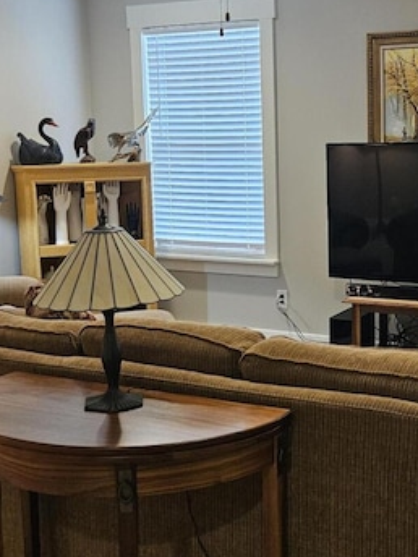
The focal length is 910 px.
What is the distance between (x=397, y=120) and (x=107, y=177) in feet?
6.23

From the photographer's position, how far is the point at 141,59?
6.36 meters

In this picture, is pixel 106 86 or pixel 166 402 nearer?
pixel 166 402

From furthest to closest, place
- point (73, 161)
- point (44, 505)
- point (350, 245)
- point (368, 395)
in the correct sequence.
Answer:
point (73, 161) → point (350, 245) → point (44, 505) → point (368, 395)

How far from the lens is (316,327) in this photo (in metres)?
5.94

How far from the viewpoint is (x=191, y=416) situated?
2.17 m

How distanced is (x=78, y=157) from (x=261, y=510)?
4253 millimetres

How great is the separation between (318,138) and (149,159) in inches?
52.9

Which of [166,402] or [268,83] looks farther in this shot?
[268,83]

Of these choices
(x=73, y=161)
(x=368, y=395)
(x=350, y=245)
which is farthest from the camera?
(x=73, y=161)

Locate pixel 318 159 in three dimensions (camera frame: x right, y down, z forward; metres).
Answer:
(0.70, -0.76, 5.73)

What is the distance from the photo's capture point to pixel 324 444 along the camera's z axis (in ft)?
7.19

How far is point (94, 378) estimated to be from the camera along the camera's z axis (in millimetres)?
2550

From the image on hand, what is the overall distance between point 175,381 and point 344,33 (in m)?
3.62

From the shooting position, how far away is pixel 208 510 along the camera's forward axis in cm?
238

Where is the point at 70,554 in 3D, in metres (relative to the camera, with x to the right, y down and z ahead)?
(-0.39, 0.80, 2.70)

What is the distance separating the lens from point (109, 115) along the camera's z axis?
658 centimetres

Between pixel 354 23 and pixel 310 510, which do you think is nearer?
pixel 310 510

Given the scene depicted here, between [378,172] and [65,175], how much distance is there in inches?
80.4

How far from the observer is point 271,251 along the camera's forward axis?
602 cm

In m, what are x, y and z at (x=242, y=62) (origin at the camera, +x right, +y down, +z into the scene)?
(0.22, -1.41, 5.94)

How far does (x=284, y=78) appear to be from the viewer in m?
5.76

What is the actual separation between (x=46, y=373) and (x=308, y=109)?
3.51m
